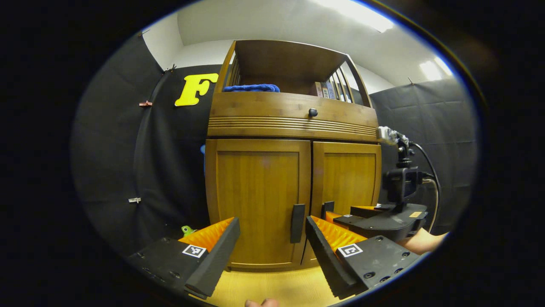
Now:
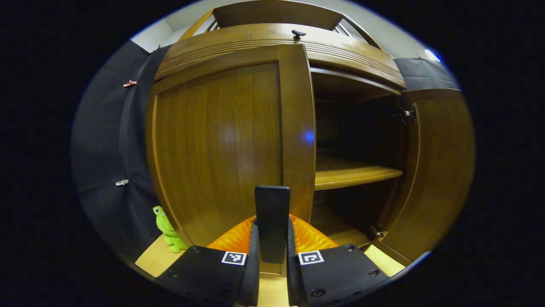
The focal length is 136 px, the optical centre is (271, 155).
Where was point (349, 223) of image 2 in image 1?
hidden
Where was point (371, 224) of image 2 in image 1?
hidden
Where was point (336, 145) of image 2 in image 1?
hidden
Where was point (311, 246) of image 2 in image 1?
on the gripper
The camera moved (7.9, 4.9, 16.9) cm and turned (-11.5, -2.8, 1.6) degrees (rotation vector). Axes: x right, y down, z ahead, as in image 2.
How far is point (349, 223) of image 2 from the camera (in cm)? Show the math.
Match in image 1: hidden, so can't triangulate
Estimated depth ~ 40.9 cm
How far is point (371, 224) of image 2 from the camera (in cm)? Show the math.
Match in image 1: hidden, so can't triangulate
Estimated depth ~ 30.1 cm
